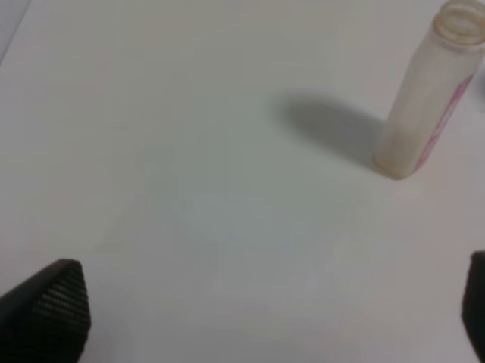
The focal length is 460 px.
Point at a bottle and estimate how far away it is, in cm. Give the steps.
Location: (447, 60)
Edge pixels: (406, 72), (458, 101)
Apparent span = √((458 - 406)² + (101 - 72)²) = 60 px
Physical span ≈ 4.7 cm
Distance = focal length · physical span / apparent span = 460 · 4.7 / 60 = 36.0 cm
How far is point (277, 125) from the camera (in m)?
0.469
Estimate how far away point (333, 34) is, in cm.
56.0
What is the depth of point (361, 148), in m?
0.452
